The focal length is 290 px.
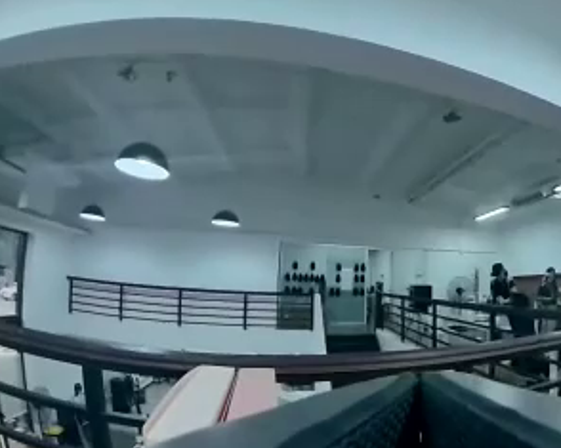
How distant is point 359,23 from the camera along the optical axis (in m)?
1.044

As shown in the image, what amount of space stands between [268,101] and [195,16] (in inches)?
117.38

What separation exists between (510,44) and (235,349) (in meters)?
6.966

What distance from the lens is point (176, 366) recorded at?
0.907 meters

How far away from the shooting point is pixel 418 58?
1.010 m

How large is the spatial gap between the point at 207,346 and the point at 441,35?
6951 millimetres

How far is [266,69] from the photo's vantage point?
3303 mm

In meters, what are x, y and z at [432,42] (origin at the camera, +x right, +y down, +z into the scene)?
(0.577, -0.810, 1.016)

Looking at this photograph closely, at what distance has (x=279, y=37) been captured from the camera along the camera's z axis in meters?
1.104

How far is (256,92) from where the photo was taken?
3753mm

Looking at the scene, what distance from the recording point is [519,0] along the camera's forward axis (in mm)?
1121

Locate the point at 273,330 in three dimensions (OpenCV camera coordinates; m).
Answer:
(-0.244, 2.371, 6.565)

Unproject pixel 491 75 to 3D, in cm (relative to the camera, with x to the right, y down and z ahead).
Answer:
(86.9, -70.6, 97.0)

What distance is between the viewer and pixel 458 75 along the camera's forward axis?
3.343 feet

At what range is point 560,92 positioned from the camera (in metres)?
0.946

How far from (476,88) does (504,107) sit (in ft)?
0.769
